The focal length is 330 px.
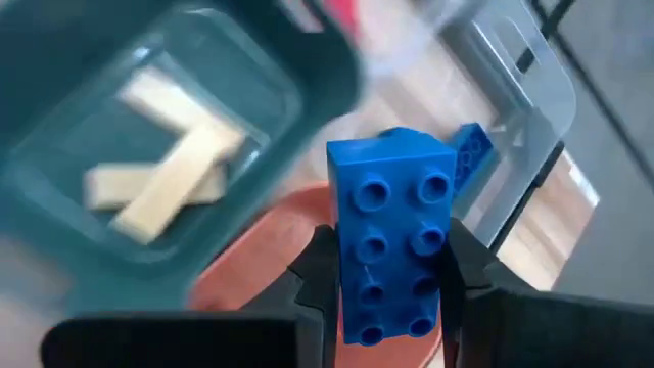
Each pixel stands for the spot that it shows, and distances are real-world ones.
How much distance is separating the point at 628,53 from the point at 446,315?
8.811 ft

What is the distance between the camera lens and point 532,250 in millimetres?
370

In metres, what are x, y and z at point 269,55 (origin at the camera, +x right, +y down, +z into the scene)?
(-0.048, -0.100, 0.253)

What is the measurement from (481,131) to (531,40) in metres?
0.085

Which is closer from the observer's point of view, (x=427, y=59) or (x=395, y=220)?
(x=395, y=220)

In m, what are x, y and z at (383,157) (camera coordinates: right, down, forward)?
(0.012, -0.006, 0.075)

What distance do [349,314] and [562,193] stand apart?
404 millimetres

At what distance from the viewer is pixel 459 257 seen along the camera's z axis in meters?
0.074

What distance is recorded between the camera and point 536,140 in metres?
0.341

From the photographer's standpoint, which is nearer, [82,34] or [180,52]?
[82,34]

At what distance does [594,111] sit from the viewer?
5.987 feet

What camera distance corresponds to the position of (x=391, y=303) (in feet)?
0.291

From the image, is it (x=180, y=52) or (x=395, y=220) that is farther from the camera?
(x=180, y=52)

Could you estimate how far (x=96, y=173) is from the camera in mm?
206

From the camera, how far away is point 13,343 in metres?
0.204

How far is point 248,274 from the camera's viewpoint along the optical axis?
21.9cm

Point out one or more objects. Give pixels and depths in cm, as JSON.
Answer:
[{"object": "blue block", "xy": [389, 245], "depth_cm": 8.3}]

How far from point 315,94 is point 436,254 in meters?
0.192
